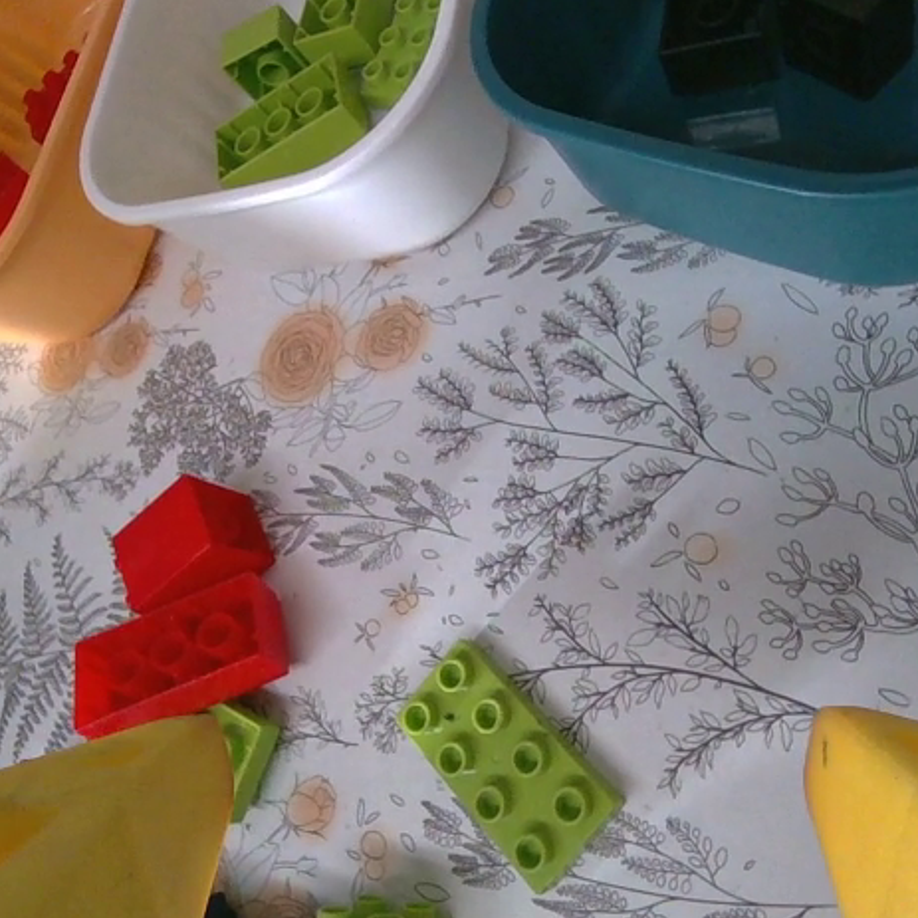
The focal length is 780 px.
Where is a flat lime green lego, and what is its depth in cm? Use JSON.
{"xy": [506, 764], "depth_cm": 20.8}
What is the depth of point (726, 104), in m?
0.247
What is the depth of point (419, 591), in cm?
24.8
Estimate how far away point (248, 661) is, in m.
0.241
